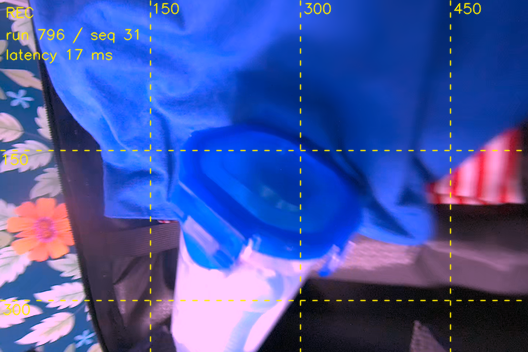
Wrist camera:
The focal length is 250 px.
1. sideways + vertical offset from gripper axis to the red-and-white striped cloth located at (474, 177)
right by 8.4 centimeters, up by 4.7 centimeters
